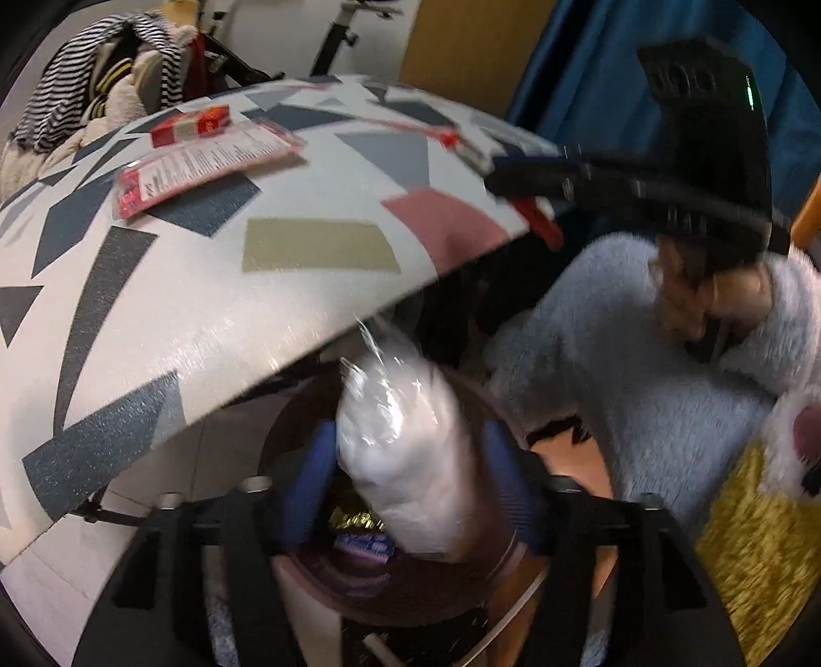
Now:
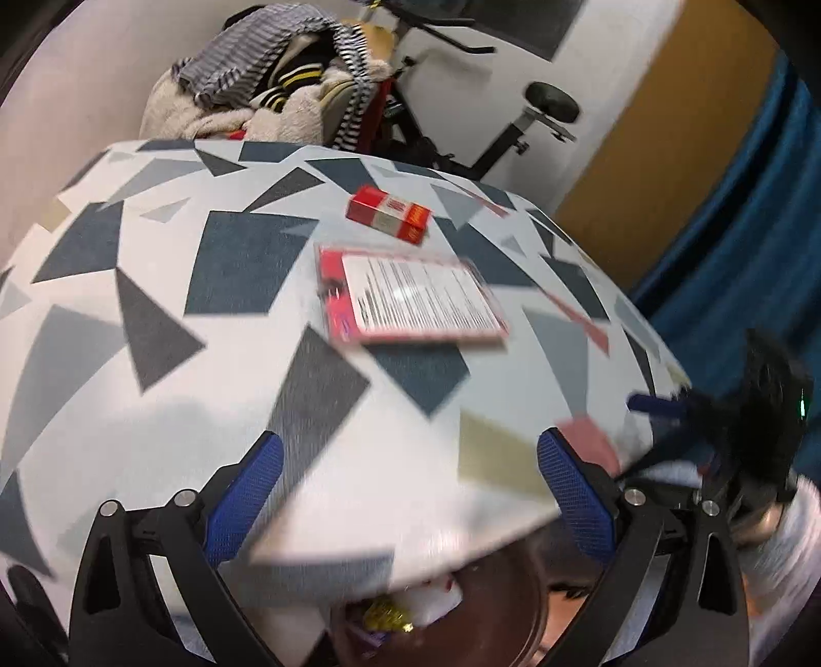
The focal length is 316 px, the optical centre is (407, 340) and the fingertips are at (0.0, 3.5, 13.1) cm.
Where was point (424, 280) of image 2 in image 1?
[211, 147]
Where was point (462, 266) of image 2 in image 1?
[258, 126]
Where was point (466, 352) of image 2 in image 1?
[256, 177]
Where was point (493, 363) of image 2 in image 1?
[291, 176]
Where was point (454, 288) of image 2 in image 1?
[244, 140]
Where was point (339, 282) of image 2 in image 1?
[132, 184]
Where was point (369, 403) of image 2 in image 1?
[152, 251]
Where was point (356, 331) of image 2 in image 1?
[141, 204]
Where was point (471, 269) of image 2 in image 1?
[270, 126]
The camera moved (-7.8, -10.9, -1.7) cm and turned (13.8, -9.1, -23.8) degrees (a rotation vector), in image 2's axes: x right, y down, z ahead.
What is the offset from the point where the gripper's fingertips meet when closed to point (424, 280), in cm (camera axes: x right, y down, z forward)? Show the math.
Same point in image 1: (211, 147)
Lens distortion: too large to triangulate
Estimated depth ~ 27.5 cm
Right of the camera = (x - centre x) * depth / focal length = (424 - 407) * 27.5 / 316 = 1.5 cm
Down from the camera = (y - centre y) * depth / focal length = (280 - 340) * 27.5 / 316 = -5.2 cm
Offset = (right, down, depth) - fingertips = (1.5, -5.2, 27.5) - (0.0, 3.5, 13.1) = (1.5, -8.7, 14.4) cm
Between the fingers? no
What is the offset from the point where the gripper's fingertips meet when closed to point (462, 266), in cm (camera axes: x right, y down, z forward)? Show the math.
Same point in image 1: (258, 126)
Lens distortion: too large to triangulate
Estimated depth ~ 31.4 cm
Right of the camera ~ 5.6 cm
Down from the camera ~ -7.6 cm
Offset = (right, down, depth) - fingertips = (5.6, -7.6, 31.4) - (0.0, 3.5, 13.1) = (5.6, -11.1, 18.3) cm
Between the fingers? no
